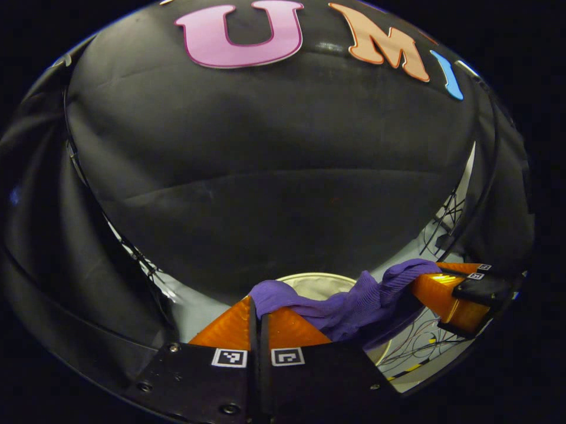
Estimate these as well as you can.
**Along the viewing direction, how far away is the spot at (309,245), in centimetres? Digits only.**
55.8

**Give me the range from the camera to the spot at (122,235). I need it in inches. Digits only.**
16.3

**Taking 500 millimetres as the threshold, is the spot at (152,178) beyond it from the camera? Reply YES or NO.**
NO

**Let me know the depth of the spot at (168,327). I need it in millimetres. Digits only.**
526

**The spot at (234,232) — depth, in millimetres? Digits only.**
473

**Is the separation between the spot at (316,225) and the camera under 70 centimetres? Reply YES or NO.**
YES

